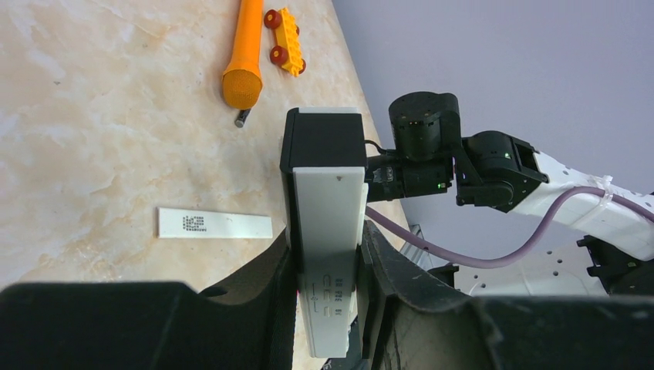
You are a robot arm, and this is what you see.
Q: What depth would a depth sensor at the camera report for the surface at column 382, row 238?
A: around 12.3 centimetres
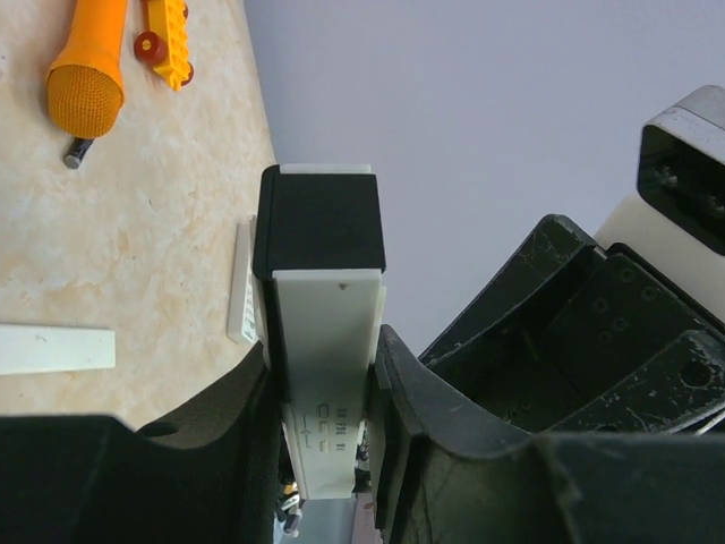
Q: What depth would a depth sensor at the camera report for the surface at column 594, row 255?
A: around 19.0 centimetres
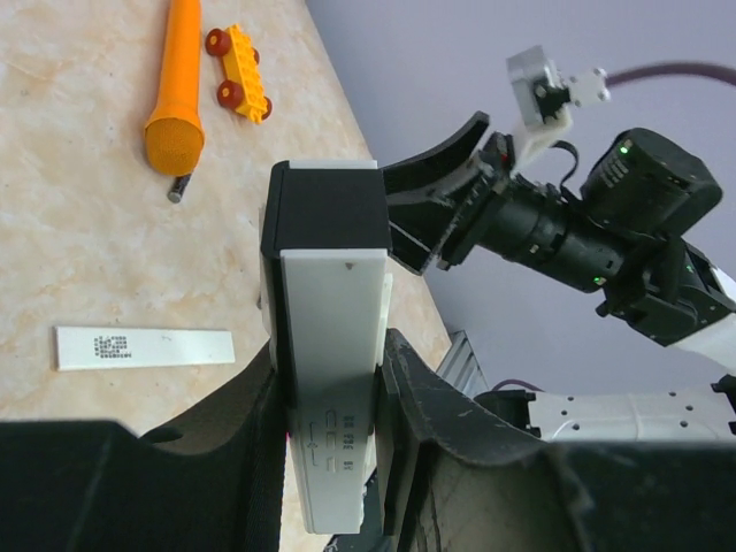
Q: What depth would a depth sensor at the camera report for the surface at column 461, row 500?
A: around 5.6 centimetres
